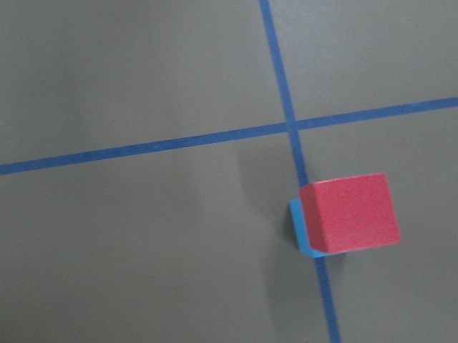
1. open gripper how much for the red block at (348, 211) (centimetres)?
roughly 6.1 centimetres
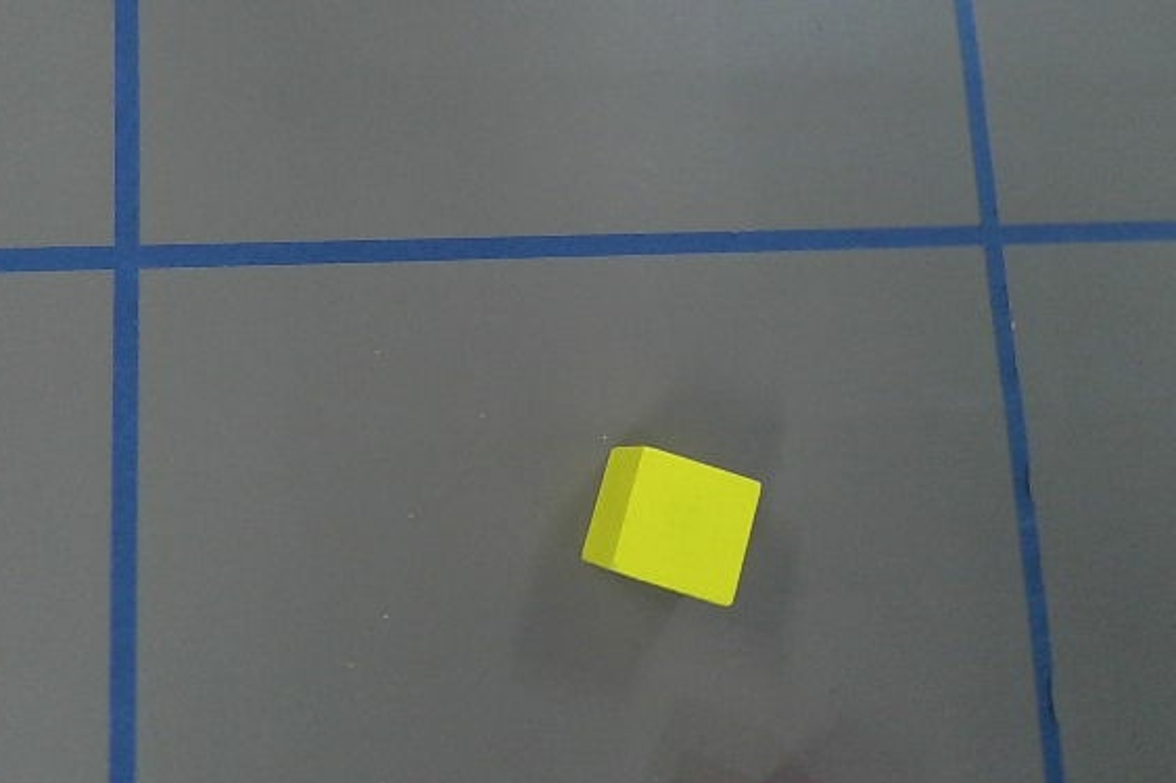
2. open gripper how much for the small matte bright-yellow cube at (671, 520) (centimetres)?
roughly 6.3 centimetres
